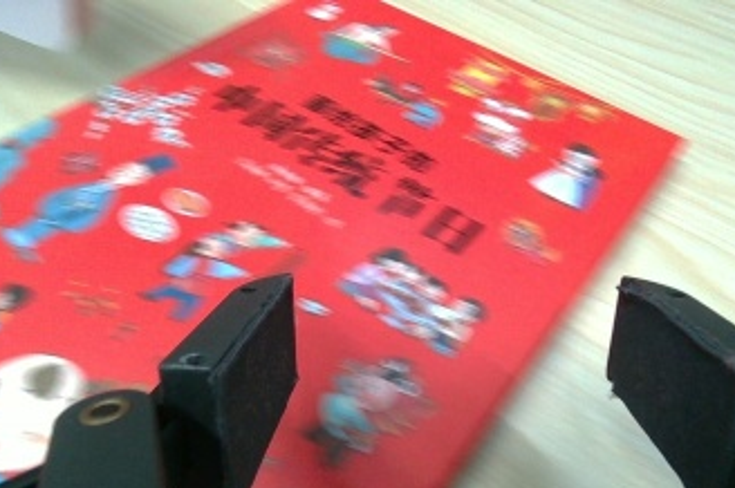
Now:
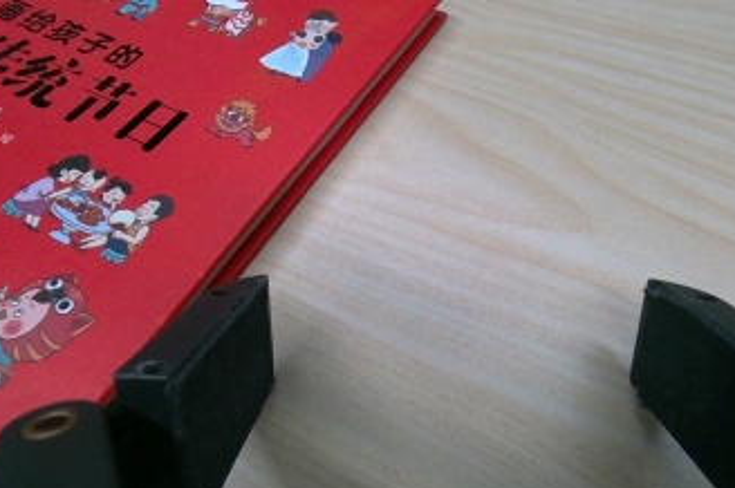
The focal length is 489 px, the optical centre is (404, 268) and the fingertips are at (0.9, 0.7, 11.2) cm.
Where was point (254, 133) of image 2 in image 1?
[540, 252]
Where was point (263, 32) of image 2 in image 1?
[533, 157]
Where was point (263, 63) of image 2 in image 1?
[538, 187]
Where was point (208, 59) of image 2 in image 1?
[490, 176]
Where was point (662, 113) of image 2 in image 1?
out of view
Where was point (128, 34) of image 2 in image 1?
[419, 141]
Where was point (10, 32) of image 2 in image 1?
[320, 124]
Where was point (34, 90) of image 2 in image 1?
[350, 181]
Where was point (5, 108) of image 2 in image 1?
[329, 194]
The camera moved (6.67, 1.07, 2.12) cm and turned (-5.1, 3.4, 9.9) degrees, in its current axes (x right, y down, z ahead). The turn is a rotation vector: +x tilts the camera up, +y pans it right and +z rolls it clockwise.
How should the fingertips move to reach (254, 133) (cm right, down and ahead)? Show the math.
Match in image 1: (540, 252)
Lens distortion: small
Without the rotation = (540, 252) rotated by (5.1, -3.4, -9.9) degrees = (502, 188)
Parallax in x = 502 - 254 = 248 px
Pixels from centre = 502 - 404 = 98 px
Depth = (focal length * move right - pixels from centre * move ahead) / parallax = (489 * 6.67 - 98 * 2.12) / 248 = (3261.63 - 207.76) / 248 = 3053.87 / 248 = 12.3 cm
Right of the camera = (x - centre x) * depth / focal length = (254 - 404) * 12.3 / 489 = -3.8 cm
Down from the camera = (y - centre y) * depth / focal length = (133 - 268) * 12.3 / 489 = -3.4 cm
From the fingertips = (right, down, depth) - fingertips = (-3.8, -3.4, 12.3) - (0.9, 0.7, 11.2) = (-4.7, -4.1, 1.1) cm
Between the fingers? no
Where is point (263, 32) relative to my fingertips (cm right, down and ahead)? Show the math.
Match in image 1: (533, 157)
Lens distortion: small
Without the rotation = (533, 157) rotated by (5.1, -3.4, -9.9) degrees = (481, 94)
Parallax in x = 481 - 263 = 218 px
Pixels from centre = 481 - 404 = 77 px
Depth = (focal length * move right - pixels from centre * move ahead) / parallax = (489 * 6.67 - 77 * 2.12) / 218 = (3261.63 - 163.24) / 218 = 3098.39 / 218 = 14.2 cm
Right of the camera = (x - centre x) * depth / focal length = (263 - 404) * 14.2 / 489 = -4.1 cm
Down from the camera = (y - centre y) * depth / focal length = (32 - 268) * 14.2 / 489 = -6.9 cm
From the fingertips = (right, down, depth) - fingertips = (-4.1, -6.9, 14.2) - (0.9, 0.7, 11.2) = (-5.0, -7.6, 3.0) cm
Between the fingers? no
